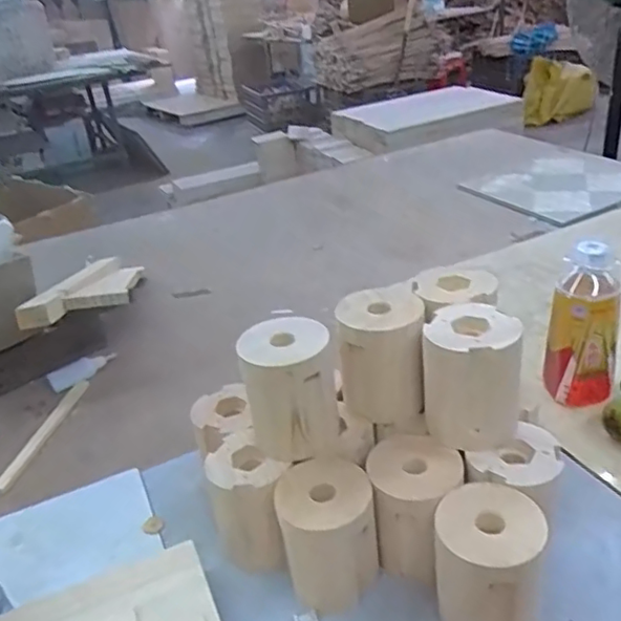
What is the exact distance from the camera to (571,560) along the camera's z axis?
1.712ft

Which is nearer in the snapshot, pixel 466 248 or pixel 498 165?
pixel 466 248

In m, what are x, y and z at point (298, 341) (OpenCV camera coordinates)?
(-0.010, 0.026, 0.515)

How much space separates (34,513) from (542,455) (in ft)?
1.64

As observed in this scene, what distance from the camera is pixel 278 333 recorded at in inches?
20.71

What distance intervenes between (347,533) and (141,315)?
59.0 cm

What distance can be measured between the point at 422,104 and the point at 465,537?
164.7cm

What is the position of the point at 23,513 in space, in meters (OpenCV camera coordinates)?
(-0.296, 0.210, 0.640)

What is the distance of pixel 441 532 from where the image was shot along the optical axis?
0.46 metres

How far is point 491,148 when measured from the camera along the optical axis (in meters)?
1.42

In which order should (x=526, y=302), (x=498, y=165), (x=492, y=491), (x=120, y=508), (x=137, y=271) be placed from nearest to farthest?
(x=492, y=491) < (x=120, y=508) < (x=526, y=302) < (x=137, y=271) < (x=498, y=165)

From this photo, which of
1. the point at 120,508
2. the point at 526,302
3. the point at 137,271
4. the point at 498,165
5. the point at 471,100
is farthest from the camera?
the point at 471,100

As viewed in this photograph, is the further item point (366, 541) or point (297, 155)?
point (297, 155)

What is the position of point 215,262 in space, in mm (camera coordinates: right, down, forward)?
(-169, -85, 1101)

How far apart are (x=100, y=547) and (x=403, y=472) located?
11.65 inches

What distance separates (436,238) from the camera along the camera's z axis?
1107 millimetres

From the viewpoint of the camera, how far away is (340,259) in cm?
110.2

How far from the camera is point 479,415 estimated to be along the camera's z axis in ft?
1.66

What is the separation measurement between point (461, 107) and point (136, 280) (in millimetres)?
1262

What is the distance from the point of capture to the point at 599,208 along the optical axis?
3.667 feet

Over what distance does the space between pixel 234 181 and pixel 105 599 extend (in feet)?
5.83

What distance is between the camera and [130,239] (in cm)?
119.3

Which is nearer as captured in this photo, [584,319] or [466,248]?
[584,319]
